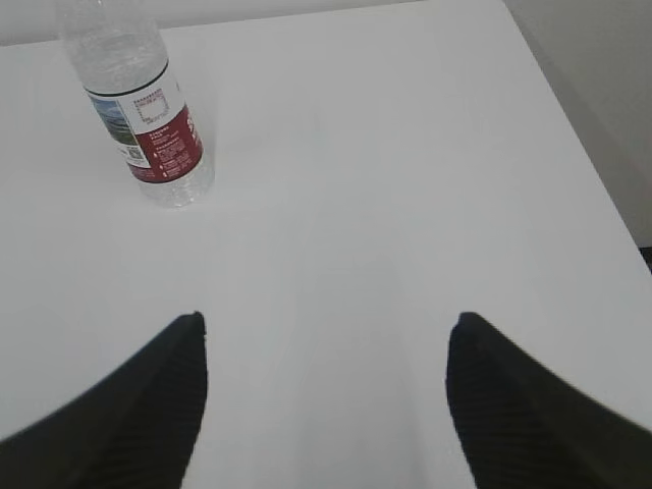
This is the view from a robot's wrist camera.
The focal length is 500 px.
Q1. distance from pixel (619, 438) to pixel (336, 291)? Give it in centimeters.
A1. around 31.1 cm

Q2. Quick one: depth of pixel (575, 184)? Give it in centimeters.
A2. around 42.8 cm

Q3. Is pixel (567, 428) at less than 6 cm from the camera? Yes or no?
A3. no

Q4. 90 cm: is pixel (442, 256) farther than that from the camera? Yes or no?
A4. no

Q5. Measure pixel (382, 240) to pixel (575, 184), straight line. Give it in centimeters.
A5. around 17.4 cm

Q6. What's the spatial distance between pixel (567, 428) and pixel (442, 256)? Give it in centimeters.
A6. around 32.4 cm

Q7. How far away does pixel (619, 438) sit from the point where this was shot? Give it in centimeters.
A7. around 7.0 cm

